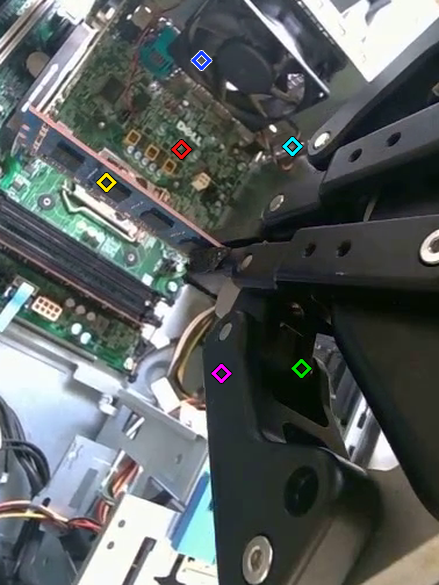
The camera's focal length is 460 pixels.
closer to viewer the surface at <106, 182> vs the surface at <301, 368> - The surface at <301, 368>
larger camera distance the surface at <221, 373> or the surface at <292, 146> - The surface at <292, 146>
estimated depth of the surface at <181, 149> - 39.4 centimeters
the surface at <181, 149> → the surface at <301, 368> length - 32.4 centimeters
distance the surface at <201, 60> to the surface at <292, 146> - 10.4 centimeters
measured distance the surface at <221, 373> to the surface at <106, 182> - 8.0 centimeters
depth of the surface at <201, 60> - 32.6 centimeters
